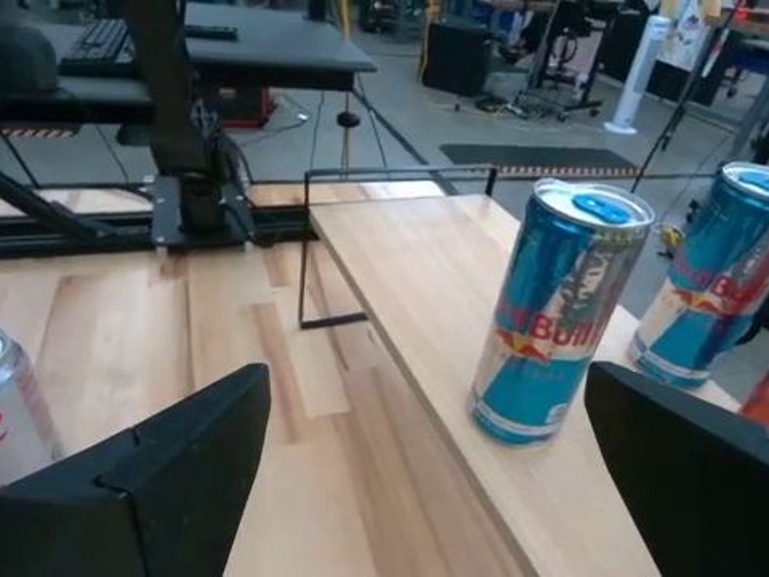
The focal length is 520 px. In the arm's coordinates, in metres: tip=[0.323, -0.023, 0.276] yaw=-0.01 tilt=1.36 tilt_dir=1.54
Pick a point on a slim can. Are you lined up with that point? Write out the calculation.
Slim can: at (761, 210)
Where the gripper would land if lowered vertically: below the picture
Offset right in the picture ≈ 0.186 m
Offset up in the picture ≈ 0.167 m
Picture right, in the arm's axes = (cos(yaw), sin(yaw)) = (cos(-0.01), sin(-0.01)) = (1.000, -0.010)
Picture up, in the arm's axes = (-sin(yaw), cos(yaw)) = (0.010, 1.000)
Move = offset right · picture right + offset up · picture up = 0.186 · (1.000, -0.010) + 0.167 · (0.010, 1.000) = (0.188, 0.165) m
Target = tip + move = (0.323, -0.023) + (0.188, 0.165) = (0.511, 0.142) m
Distance to move = √(0.188² + 0.165²) = 0.250 m
Lined up (within 0.02 m)? 0.250 ≥ 0.02, so no
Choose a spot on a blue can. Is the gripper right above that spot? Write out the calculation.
Blue can: at (583, 233)
Where the gripper would land if lowered vertically: below the picture
Offset right in the picture ≈ 0.073 m
Offset up in the picture ≈ 0.111 m
Picture right, in the arm's axes = (cos(yaw), sin(yaw)) = (cos(-0.01), sin(-0.01)) = (1.000, -0.010)
Picture up, in the arm's axes = (-sin(yaw), cos(yaw)) = (0.010, 1.000)
Move = offset right · picture right + offset up · picture up = 0.073 · (1.000, -0.010) + 0.111 · (0.010, 1.000) = (0.074, 0.110) m
Target = tip + move = (0.323, -0.023) + (0.074, 0.110) = (0.397, 0.087) m
Distance to move = √(0.074² + 0.110²) = 0.133 m
Lined up (within 0.02 m)? 0.133 ≥ 0.02, so no
